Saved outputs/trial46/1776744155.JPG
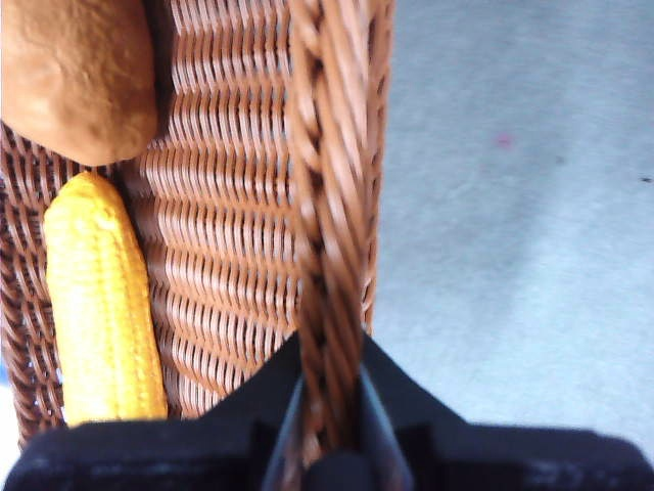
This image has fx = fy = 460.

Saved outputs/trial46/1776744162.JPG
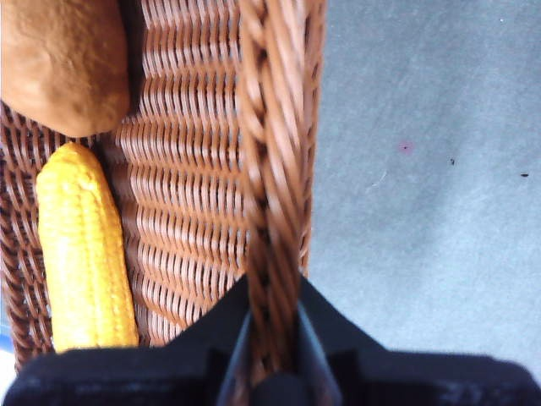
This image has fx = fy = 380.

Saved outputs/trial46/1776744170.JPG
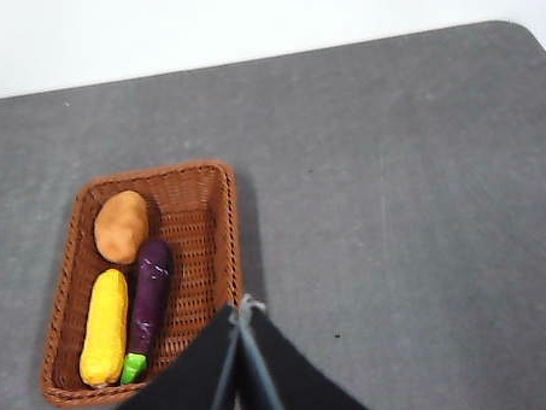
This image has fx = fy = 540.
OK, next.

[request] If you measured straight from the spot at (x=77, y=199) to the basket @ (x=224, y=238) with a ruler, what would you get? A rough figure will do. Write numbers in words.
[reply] Nineteen centimetres.
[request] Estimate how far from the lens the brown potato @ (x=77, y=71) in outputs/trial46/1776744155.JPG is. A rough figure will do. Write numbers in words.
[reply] Sixteen centimetres.
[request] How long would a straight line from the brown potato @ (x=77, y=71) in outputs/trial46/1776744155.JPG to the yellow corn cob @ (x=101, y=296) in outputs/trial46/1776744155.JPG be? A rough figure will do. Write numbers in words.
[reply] Nine centimetres.
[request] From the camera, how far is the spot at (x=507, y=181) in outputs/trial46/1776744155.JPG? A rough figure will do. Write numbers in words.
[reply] Thirty-one centimetres.
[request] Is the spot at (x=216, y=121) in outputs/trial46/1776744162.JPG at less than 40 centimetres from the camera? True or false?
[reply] True.
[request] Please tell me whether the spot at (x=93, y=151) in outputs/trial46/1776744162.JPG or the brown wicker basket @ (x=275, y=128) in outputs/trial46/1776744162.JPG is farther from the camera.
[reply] The spot at (x=93, y=151) in outputs/trial46/1776744162.JPG.
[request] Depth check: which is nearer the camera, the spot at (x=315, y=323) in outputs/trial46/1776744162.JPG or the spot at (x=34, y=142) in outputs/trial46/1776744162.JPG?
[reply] The spot at (x=315, y=323) in outputs/trial46/1776744162.JPG.
